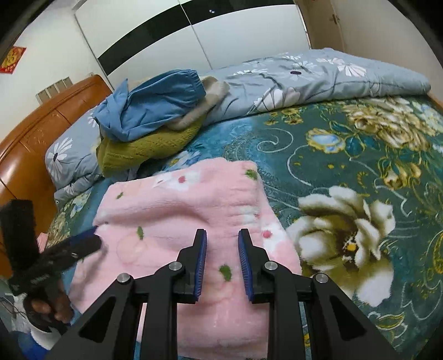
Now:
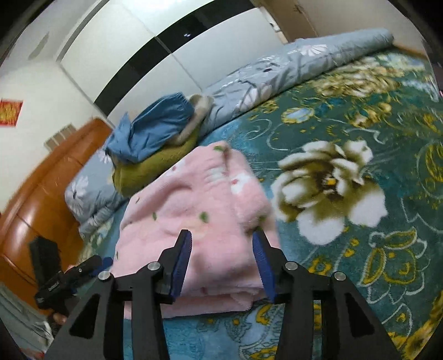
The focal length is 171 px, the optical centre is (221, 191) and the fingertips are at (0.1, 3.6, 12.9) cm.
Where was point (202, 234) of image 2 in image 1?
[221, 294]
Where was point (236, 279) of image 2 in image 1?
[247, 350]
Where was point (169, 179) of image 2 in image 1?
[174, 195]
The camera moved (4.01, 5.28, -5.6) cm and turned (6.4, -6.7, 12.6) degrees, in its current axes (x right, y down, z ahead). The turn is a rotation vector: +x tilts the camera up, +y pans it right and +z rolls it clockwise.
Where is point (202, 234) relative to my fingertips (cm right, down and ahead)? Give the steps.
In image 1: (221, 294)
Lens distortion: too large to triangulate
Depth by eye ≈ 14.9 cm
Right of the camera = (x - centre x) · depth / focal length = (202 - 221) · 14.9 / 171 = -1.7 cm
Down from the camera = (y - centre y) · depth / focal length = (234 - 191) · 14.9 / 171 = 3.7 cm
Offset = (right, down, depth) - fingertips = (-1.7, 3.7, 14.9) - (0.1, 3.6, 12.9) = (-1.8, 0.1, 2.0) cm
Between the fingers? no
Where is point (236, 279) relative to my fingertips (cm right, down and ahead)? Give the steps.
In image 1: (247, 350)
Lens distortion: too large to triangulate
Depth by eye ≈ 12.2 cm
Right of the camera ≈ 1.2 cm
Down from the camera ≈ 6.9 cm
Offset = (right, down, depth) - fingertips = (1.2, 6.9, 12.2) - (0.1, 3.6, 12.9) = (1.1, 3.3, -0.7) cm
Between the fingers? no
